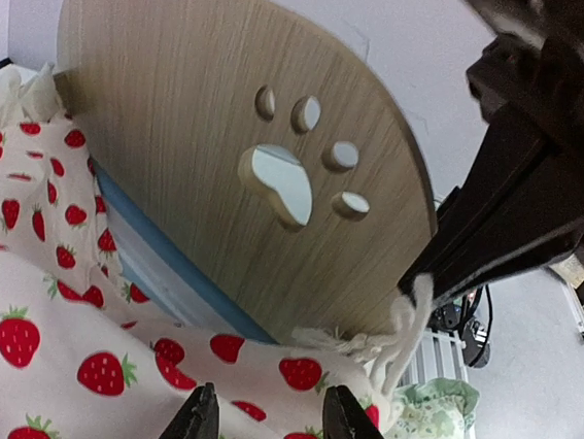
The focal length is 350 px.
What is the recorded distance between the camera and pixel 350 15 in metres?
0.43

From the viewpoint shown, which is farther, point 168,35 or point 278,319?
point 278,319

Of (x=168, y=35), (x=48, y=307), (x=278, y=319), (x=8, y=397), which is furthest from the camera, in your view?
(x=278, y=319)

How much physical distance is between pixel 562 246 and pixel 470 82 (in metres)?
0.07

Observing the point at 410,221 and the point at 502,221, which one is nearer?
the point at 502,221

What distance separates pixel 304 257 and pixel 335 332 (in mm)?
55

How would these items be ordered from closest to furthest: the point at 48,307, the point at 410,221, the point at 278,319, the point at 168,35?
the point at 48,307 < the point at 410,221 < the point at 168,35 < the point at 278,319

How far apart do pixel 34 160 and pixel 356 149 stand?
19.8cm

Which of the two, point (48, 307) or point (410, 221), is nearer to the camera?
point (48, 307)

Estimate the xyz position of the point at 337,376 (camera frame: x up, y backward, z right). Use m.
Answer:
(-0.062, -0.129, 0.018)

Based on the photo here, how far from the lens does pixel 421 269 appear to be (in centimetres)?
12.0

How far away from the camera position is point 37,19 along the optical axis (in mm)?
431

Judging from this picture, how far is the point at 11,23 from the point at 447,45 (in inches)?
29.55

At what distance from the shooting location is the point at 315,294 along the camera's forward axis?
203 mm

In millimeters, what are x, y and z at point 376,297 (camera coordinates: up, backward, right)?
(-40, -175, 44)

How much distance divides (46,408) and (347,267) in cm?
14.8

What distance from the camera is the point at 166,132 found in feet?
0.70

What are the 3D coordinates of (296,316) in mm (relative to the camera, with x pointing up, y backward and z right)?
(-64, -226, 3)

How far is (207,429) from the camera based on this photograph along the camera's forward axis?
0.08 metres

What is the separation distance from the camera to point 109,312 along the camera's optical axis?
7.08 inches

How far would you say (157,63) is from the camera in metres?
0.19

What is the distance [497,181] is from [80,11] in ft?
0.99

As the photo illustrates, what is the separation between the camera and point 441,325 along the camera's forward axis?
39.4 cm
